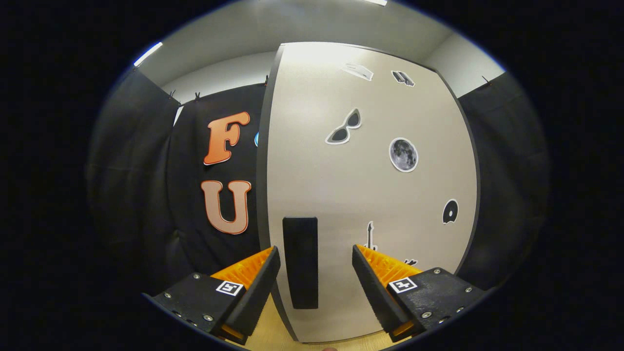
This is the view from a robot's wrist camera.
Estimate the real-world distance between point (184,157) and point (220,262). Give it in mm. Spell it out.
Six hundred eighty-two millimetres.
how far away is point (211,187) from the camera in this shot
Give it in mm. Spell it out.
Six hundred fifty-five millimetres.
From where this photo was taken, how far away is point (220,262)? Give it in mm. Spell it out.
Six hundred thirty millimetres.
